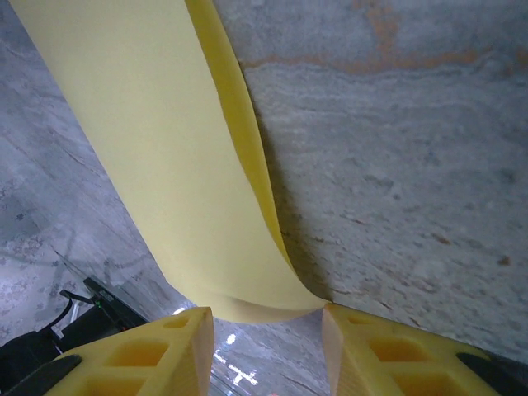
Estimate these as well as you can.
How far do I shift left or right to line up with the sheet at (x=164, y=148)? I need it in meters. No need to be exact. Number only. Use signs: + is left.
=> 0.03
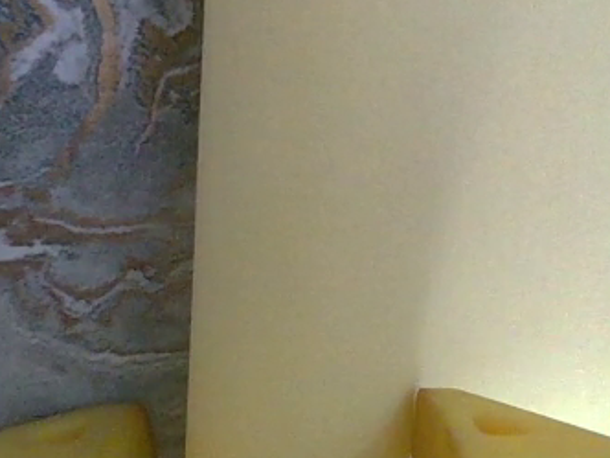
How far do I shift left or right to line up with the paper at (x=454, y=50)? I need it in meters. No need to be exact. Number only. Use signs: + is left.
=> -0.02
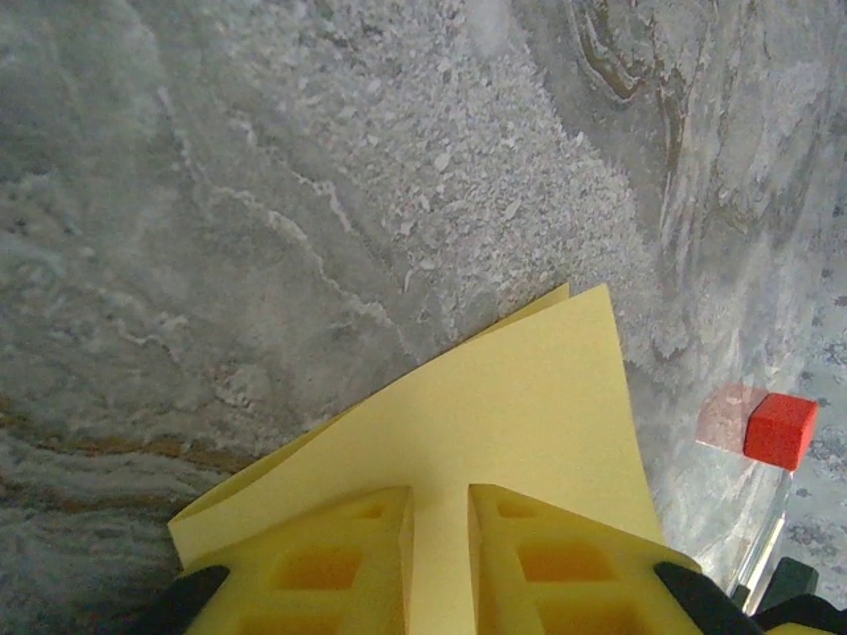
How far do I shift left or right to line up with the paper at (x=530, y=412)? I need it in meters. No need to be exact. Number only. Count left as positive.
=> -0.02
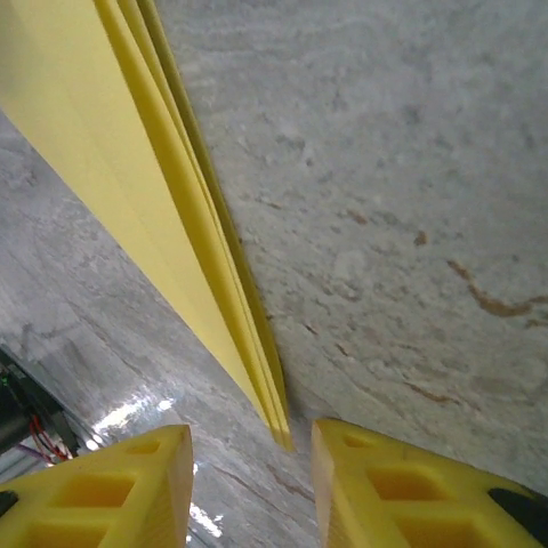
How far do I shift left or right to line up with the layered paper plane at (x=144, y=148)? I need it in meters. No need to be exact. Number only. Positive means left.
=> 0.02
